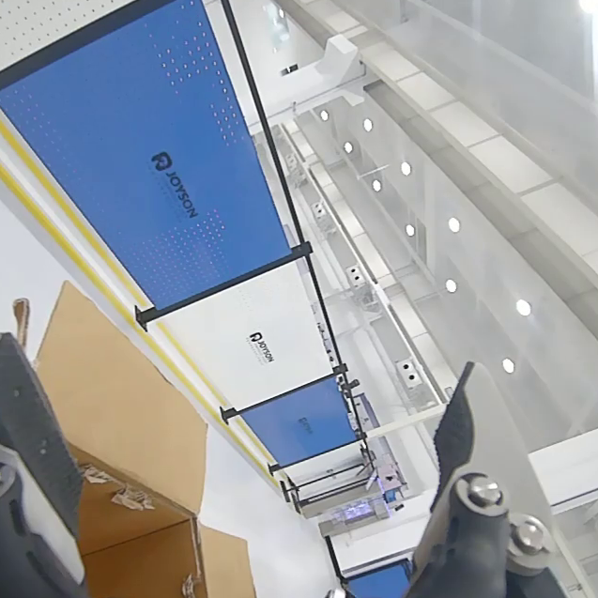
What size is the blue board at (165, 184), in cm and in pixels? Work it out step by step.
Actual size ≈ 135.2 cm
Edges: (94, 42), (215, 285)
Size in the image = √((215 - 94)² + (285 - 42)²) = 271 px
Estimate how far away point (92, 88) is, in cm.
184.4
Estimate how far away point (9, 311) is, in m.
1.631
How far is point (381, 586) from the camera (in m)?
6.187
